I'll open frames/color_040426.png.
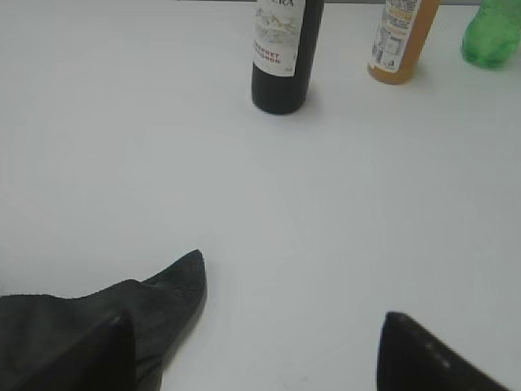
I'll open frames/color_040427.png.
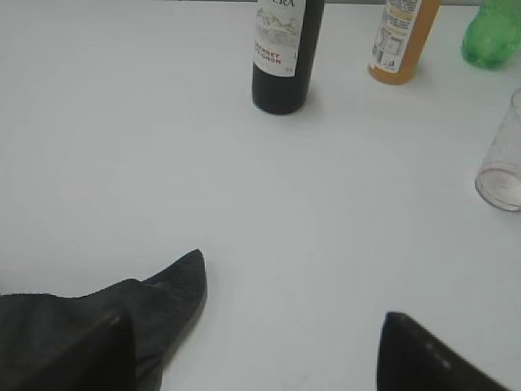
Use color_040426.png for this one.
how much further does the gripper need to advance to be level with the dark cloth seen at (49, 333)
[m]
0.151
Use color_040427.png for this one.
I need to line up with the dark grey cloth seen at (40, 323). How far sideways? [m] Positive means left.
0.130
